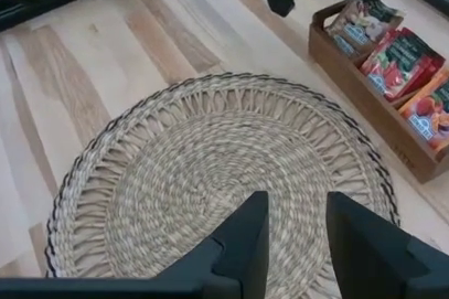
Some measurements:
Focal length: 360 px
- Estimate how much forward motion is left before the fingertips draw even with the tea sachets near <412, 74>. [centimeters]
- About 30.0 centimetres
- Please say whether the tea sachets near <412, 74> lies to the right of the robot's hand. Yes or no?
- Yes
